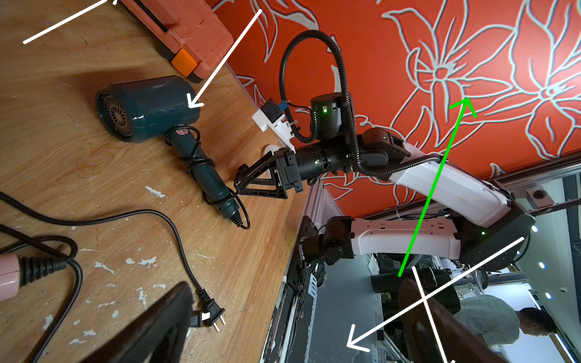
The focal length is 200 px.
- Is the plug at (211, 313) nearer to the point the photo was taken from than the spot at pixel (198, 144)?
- Yes.
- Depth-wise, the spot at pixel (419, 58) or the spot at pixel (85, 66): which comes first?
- The spot at pixel (85, 66).
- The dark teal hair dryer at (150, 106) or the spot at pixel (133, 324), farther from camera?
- The dark teal hair dryer at (150, 106).
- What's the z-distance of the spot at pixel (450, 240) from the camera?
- 394 mm.
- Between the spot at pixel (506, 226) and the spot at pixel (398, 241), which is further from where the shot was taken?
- The spot at pixel (398, 241).
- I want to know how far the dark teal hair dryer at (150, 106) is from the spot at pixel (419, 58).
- 597 mm.
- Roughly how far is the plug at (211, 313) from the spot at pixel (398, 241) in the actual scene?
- 379 mm.
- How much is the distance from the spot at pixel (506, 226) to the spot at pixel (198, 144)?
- 521 mm.
